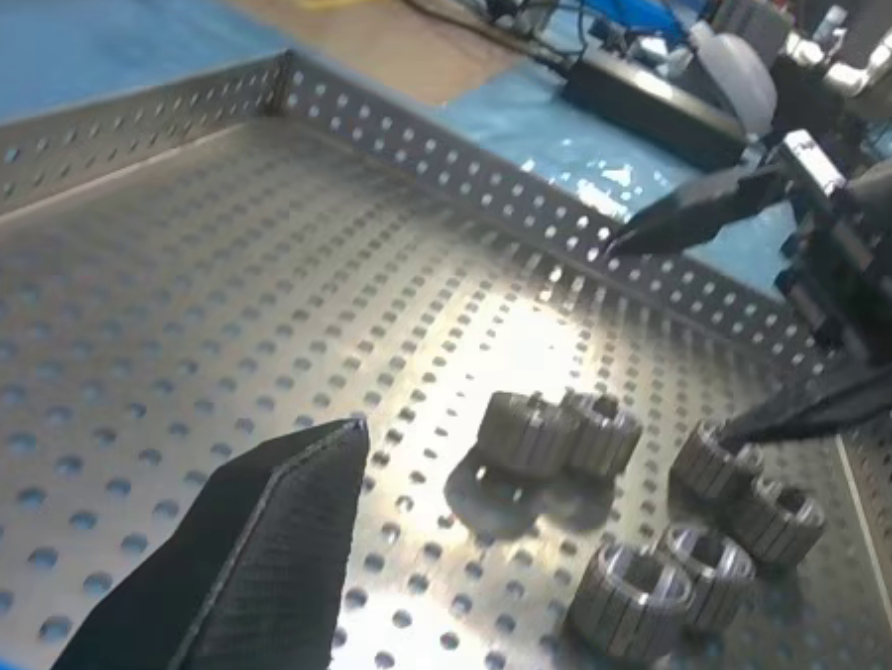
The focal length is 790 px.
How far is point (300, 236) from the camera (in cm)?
39.8
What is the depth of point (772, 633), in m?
0.30
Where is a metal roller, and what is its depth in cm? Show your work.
Location: (629, 609)
Edge pixels: (611, 656), (652, 552)
Size in the image = √((652 - 611)² + (656 - 552)²) = 112 px
True size ≈ 3.8 cm
Depth = focal length · true size / size in the image = 790 · 3.8 / 112 = 26.8 cm
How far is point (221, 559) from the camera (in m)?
0.07
